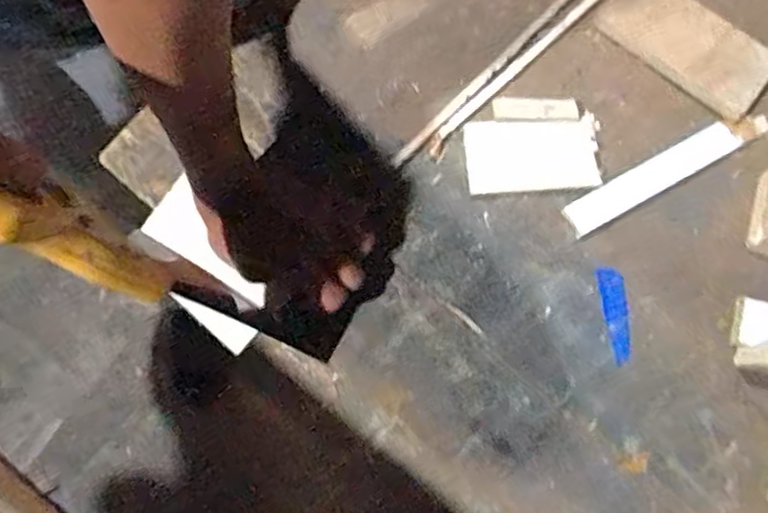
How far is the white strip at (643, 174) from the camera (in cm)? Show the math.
Edges: (570, 224), (733, 132)
Actual size ≈ 16.0 cm
Size in pixels = √((733 − 570)² + (224 − 132)²) = 187 px
Focal length ≈ 640 px
Depth = focal length × actual size / size in pixels = 640 × 16.0 / 187 = 54.8 cm
